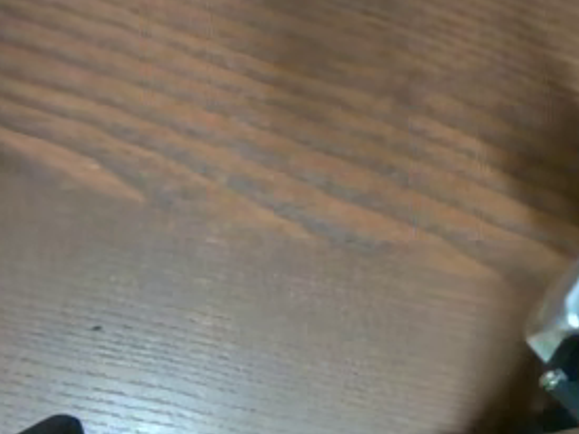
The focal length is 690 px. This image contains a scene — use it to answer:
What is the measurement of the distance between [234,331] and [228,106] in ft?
0.314

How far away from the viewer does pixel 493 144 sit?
30.1cm

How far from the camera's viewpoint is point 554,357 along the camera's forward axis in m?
0.197

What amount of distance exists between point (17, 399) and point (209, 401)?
75 mm

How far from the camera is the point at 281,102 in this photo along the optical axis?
30.0 centimetres

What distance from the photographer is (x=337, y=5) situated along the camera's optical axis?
30.1 cm

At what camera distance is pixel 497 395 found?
11.85 inches

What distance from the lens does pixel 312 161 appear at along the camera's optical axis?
30.0 centimetres

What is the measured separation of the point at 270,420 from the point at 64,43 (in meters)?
0.179

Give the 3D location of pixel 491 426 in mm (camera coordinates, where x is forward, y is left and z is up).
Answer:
(301, -92, -96)

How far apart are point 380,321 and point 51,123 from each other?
15.9 centimetres

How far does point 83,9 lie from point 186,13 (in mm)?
41

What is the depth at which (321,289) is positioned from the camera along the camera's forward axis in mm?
300

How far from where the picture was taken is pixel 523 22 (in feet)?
0.989

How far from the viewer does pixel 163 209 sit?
0.300 metres

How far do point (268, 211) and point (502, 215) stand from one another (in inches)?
4.12

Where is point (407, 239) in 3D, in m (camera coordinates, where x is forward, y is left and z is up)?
(0.301, -0.053, -0.010)

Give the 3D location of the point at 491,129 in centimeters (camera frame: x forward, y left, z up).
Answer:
(30.1, -9.2, 4.0)
